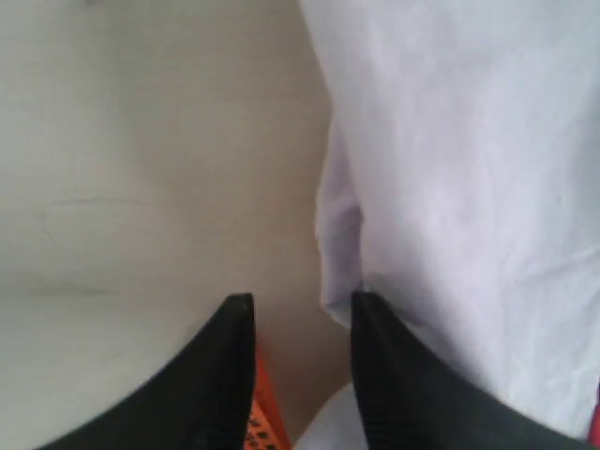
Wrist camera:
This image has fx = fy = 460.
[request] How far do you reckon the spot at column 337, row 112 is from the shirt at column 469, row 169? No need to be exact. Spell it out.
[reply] forty-two millimetres
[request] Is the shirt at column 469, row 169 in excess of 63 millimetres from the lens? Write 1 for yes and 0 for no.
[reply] 1
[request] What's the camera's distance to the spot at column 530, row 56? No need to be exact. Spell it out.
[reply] one hundred thirty millimetres
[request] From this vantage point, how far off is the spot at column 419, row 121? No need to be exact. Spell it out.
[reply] one hundred twenty-nine millimetres
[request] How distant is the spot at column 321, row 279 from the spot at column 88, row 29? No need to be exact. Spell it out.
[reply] ninety-eight millimetres
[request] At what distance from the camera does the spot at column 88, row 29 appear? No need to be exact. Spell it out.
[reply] one hundred twenty-three millimetres
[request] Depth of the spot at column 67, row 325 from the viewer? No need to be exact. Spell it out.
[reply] one hundred forty-seven millimetres
